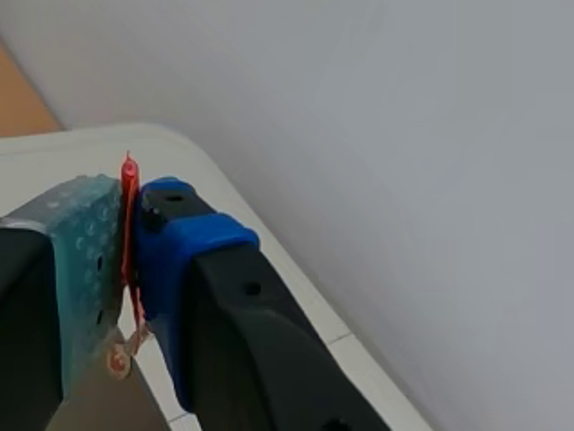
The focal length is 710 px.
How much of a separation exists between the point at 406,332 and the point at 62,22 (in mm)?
594

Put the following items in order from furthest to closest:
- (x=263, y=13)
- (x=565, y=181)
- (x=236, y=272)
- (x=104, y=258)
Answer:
(x=263, y=13)
(x=565, y=181)
(x=104, y=258)
(x=236, y=272)

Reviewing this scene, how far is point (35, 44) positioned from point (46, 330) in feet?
3.146

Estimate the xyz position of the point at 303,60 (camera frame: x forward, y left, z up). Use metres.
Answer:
(0.688, -0.014, 0.150)

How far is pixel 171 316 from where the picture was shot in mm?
107

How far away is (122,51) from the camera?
2.785 feet

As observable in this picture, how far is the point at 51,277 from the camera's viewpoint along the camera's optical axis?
98 millimetres

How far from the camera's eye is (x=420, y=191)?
0.642m

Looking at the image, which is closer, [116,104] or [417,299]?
[417,299]

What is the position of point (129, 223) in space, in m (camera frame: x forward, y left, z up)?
(0.125, 0.028, -0.001)

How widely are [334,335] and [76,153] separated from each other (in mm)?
268

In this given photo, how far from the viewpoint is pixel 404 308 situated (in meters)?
0.678

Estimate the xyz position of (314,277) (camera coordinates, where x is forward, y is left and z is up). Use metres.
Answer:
(0.738, -0.026, -0.063)

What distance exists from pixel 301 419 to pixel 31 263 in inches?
1.74

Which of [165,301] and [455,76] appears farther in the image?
[455,76]

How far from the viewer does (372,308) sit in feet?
2.304

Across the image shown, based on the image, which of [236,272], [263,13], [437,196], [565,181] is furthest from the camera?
[263,13]

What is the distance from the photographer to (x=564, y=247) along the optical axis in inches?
22.65

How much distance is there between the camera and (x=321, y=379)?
0.244 feet

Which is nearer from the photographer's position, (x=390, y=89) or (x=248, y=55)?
(x=390, y=89)

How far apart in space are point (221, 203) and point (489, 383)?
11.04 inches

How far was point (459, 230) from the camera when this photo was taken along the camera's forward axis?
628 millimetres

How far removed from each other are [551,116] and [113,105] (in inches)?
20.96
